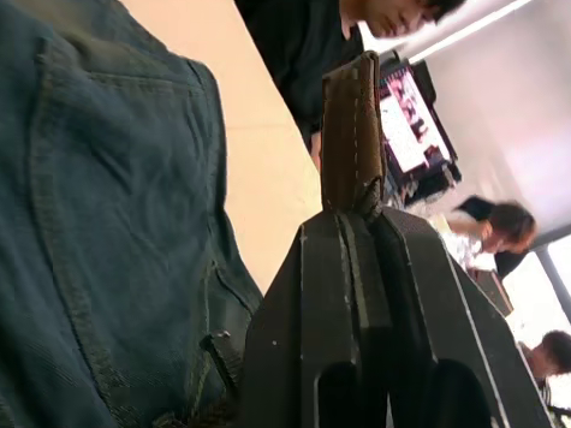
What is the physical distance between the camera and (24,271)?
21.0cm

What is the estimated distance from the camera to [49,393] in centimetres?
19.0

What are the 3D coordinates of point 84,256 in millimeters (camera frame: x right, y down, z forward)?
(-102, 22, 249)

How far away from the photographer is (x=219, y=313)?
33.2 centimetres

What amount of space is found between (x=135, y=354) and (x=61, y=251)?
62 millimetres

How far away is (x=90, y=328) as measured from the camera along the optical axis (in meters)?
0.229

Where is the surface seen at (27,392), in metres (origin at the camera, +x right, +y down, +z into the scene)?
(-0.097, 0.067, 0.184)

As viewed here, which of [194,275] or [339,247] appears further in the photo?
[194,275]

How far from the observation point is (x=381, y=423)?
0.223ft

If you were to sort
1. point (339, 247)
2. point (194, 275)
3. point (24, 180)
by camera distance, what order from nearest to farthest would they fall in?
1. point (339, 247)
2. point (24, 180)
3. point (194, 275)

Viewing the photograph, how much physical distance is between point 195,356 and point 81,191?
0.113 metres

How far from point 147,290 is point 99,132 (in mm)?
95

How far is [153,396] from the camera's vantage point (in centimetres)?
24.0

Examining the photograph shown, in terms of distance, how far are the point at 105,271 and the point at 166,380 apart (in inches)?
2.60

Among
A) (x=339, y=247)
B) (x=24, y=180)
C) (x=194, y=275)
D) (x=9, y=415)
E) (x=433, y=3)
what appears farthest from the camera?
(x=433, y=3)

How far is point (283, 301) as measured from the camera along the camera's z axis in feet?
0.217

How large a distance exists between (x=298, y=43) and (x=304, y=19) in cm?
4.7

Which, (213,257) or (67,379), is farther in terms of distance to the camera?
(213,257)

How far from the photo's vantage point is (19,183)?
0.739 ft

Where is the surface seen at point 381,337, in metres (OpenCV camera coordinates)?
(0.013, 0.016, 0.063)

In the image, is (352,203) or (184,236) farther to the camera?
(184,236)

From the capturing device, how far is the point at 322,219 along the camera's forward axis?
0.283ft

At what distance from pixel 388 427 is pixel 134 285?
22.3 cm
